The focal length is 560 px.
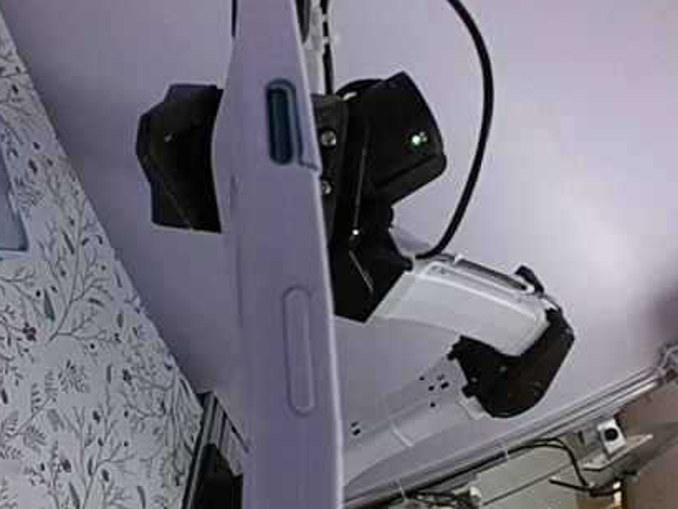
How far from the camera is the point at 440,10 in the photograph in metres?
0.687

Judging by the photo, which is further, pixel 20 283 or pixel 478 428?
pixel 478 428

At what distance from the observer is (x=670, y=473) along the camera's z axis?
3562 mm

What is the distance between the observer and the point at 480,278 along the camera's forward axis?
1.470 ft

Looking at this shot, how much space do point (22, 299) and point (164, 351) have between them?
0.292 metres

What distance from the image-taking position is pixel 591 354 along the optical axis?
2.782 ft

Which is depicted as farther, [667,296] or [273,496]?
[667,296]

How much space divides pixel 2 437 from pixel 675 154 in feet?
3.044

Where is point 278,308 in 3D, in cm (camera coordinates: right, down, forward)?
(-0.8, 0.7, 7.5)

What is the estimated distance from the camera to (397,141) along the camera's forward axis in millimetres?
329

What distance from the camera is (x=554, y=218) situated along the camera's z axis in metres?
0.779

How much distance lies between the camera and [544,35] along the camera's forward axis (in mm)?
707

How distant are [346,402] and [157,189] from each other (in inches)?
25.92

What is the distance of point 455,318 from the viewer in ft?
1.471

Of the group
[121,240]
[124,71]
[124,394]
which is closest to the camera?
[124,394]

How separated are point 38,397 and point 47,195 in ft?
0.799

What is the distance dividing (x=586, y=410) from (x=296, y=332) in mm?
934

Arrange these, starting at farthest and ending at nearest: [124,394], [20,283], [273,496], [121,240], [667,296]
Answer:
1. [667,296]
2. [121,240]
3. [124,394]
4. [20,283]
5. [273,496]

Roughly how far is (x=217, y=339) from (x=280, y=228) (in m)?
0.714

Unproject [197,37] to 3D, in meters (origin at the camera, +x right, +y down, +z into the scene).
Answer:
(-0.174, -0.276, 0.660)

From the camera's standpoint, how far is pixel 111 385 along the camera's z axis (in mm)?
521

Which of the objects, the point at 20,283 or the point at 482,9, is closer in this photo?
the point at 20,283

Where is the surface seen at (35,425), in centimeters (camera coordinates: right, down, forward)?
(-23.1, 13.0, 37.3)
